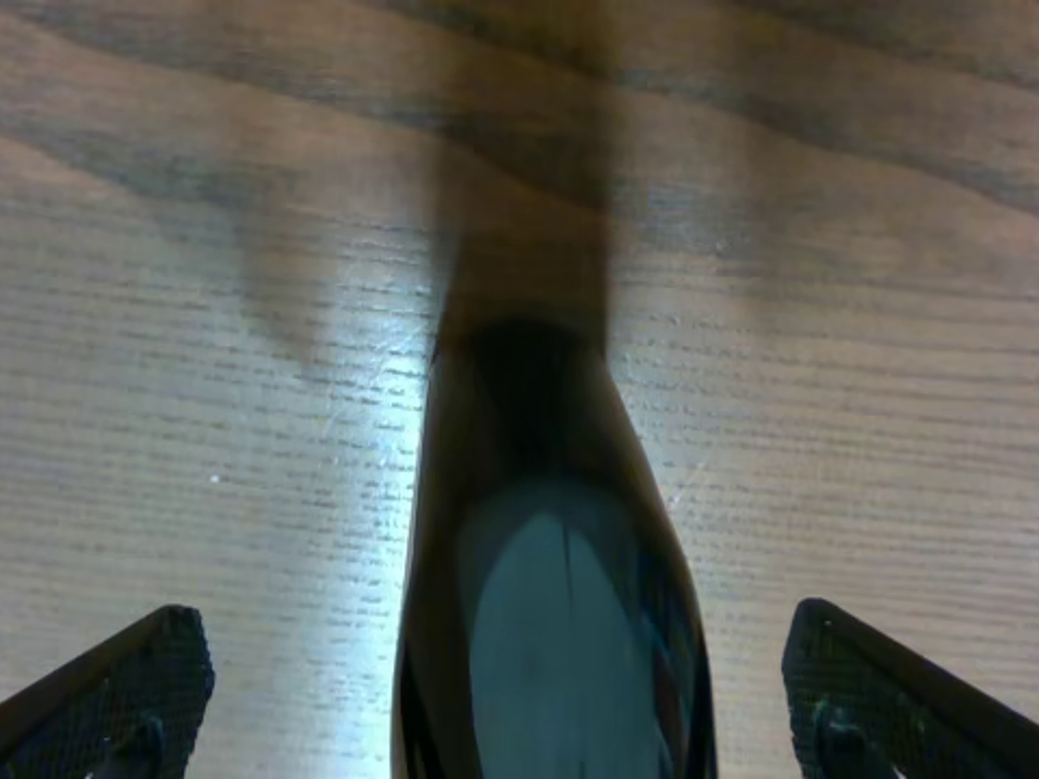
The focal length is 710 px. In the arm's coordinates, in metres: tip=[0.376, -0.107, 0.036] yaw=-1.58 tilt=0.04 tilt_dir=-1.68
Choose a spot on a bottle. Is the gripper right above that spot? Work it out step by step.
Bottle: pixel (553, 667)
Spot straight below the gripper: (465, 449)
Gap right in the picture ≈ 0.006 m
Gap up in the picture ≈ 0.023 m, after correcting for the viewing angle (in raw pixels, the point is below the landing spot)
Picture right, in the arm's axes = (cos(yaw), sin(yaw)) = (cos(-1.58), sin(-1.58)) = (-0.009, -1.000)
Picture up, in the arm's axes = (-sin(yaw), cos(yaw)) = (1.000, -0.009)
Move = gap right * picture right + gap up * picture up = 0.006 * (-0.009, -1.000) + 0.023 * (1.000, -0.009) = (0.023, -0.006) m
New position = tip + move = (0.376, -0.107) + (0.023, -0.006) = (0.399, -0.113) m
Distance to move = sqrt(0.023^2 + (-0.006)^2) = 0.024 m
Lined up (within 0.02 m)? 0.024 >= 0.02, so no
